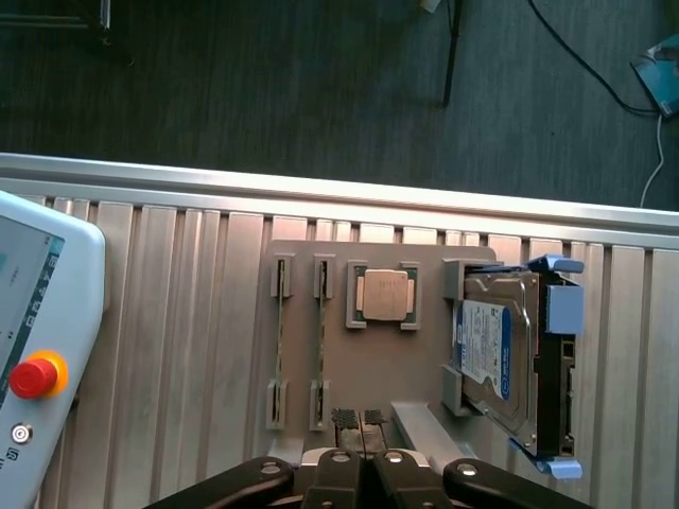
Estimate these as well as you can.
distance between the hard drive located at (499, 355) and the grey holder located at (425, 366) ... 109 millimetres.
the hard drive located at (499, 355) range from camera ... 272 millimetres.
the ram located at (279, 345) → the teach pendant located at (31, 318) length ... 203 millimetres.
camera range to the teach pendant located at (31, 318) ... 337 millimetres.
